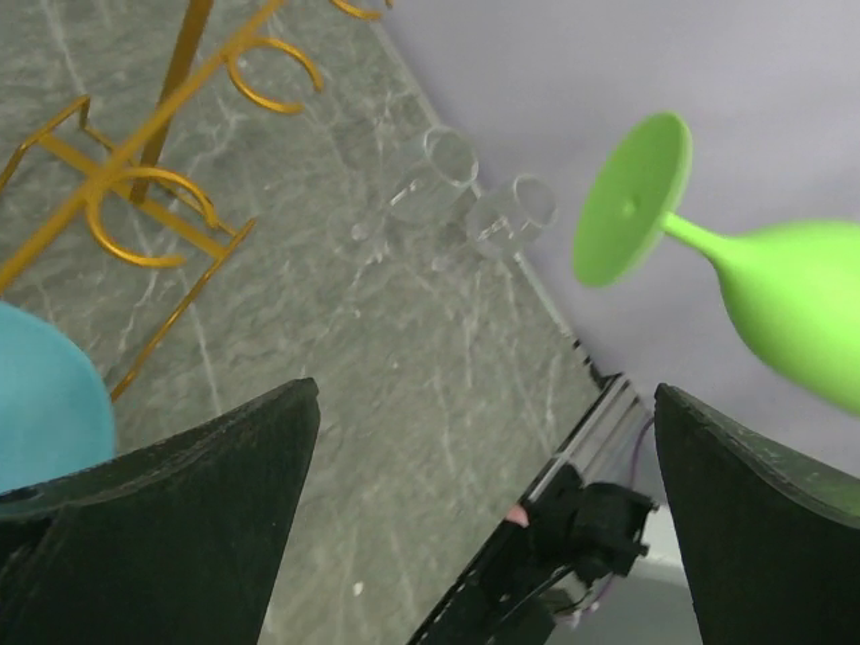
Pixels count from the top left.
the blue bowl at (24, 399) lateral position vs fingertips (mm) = left: 111
